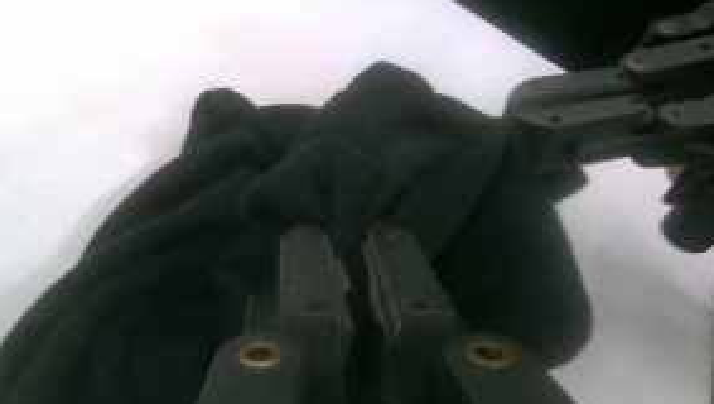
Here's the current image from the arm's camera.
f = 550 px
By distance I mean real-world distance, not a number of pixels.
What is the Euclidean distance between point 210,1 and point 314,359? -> ~31.9 cm
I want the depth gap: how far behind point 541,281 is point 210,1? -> ~17.5 cm
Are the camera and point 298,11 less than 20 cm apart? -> No
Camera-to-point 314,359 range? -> ~8.1 cm
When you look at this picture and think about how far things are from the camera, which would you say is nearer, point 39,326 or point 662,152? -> Point 39,326
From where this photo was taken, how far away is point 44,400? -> ~12.0 cm
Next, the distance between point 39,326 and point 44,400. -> ~3.0 cm
